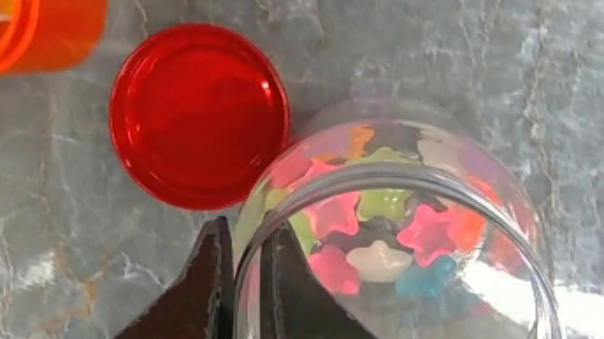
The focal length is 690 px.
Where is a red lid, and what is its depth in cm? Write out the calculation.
Location: (201, 102)
Opposite edges: (142, 185), (251, 44)
Apparent span = sqrt((251 - 142)^2 + (185 - 44)^2) = 178 px
True span: about 6.4 cm
Depth = focal length * true span / apparent span = 690 * 6.4 / 178 = 24.8 cm
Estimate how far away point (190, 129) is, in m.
0.249
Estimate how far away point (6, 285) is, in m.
0.277
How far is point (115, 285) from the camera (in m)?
0.269
